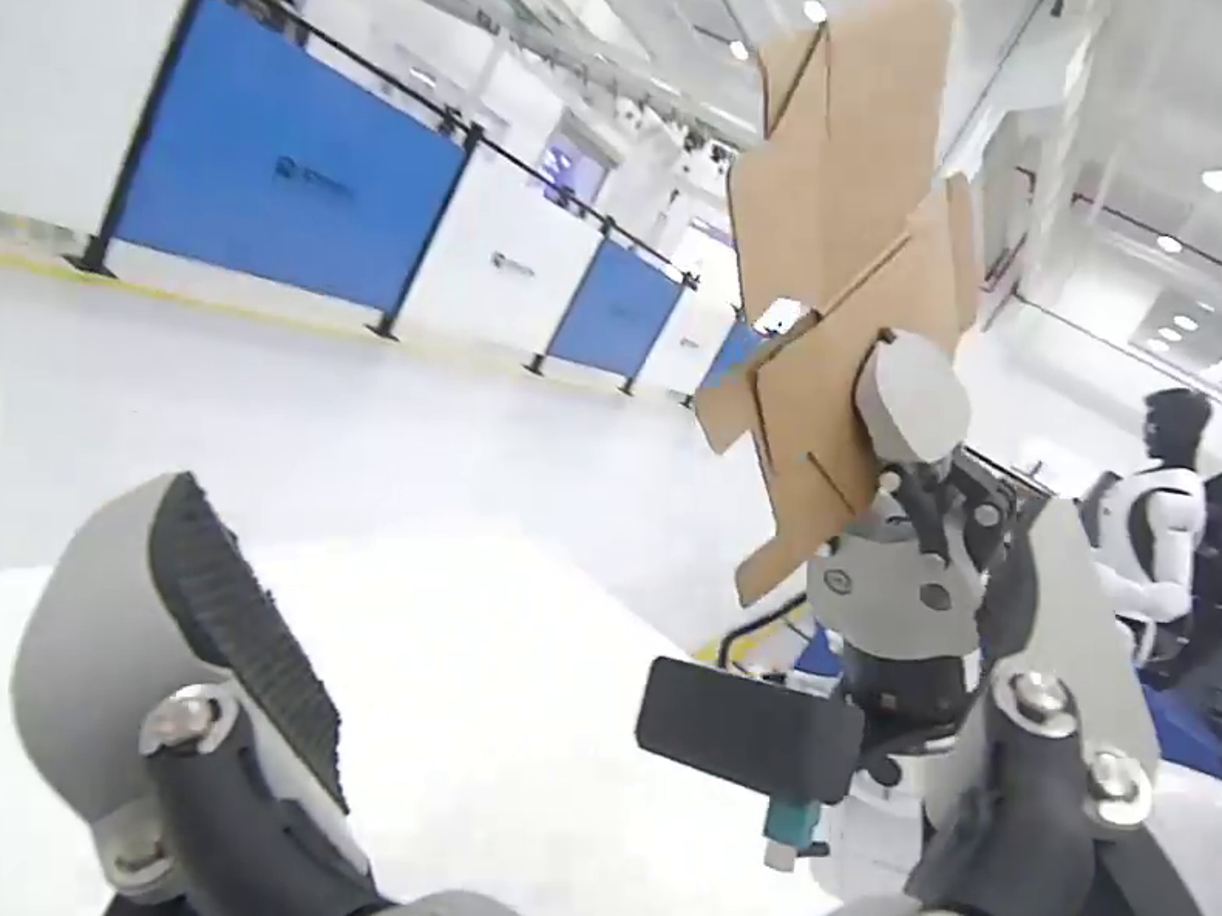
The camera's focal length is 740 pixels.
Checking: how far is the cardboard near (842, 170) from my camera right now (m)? 0.200 m
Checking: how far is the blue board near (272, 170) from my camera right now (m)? 2.847 m
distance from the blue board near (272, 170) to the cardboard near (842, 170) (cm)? 330.0 cm
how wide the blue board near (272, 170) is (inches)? 46.8 in
